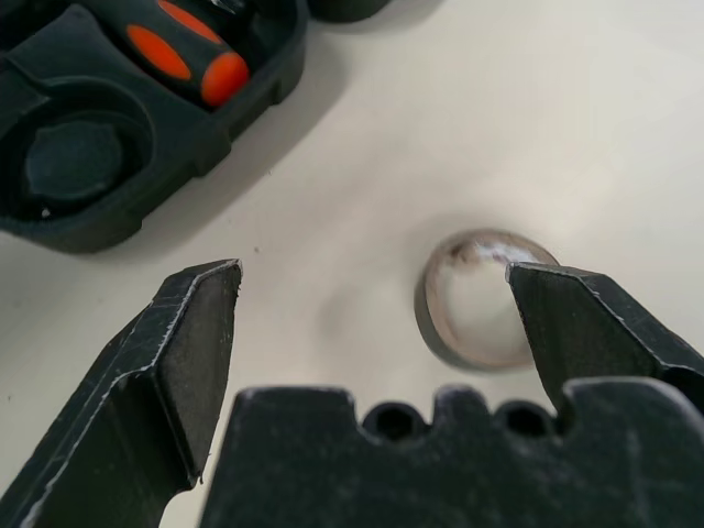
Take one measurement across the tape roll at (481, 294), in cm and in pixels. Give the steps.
True size ~ 5.3 cm
Endpoints: (463, 367), (498, 230)
Size in the image = sqrt((498 - 463)**2 + (367 - 230)**2) = 141 px
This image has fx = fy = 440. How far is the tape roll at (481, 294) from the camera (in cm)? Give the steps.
Depth = focal length * true size / size in the image = 440 * 5.3 / 141 = 16.5 cm
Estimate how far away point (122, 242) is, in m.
0.16
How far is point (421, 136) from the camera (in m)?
0.18
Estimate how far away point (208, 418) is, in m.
0.07
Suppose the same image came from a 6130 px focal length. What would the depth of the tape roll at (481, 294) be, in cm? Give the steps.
Depth = focal length * true size / size in the image = 6130 * 5.3 / 141 = 230.4 cm
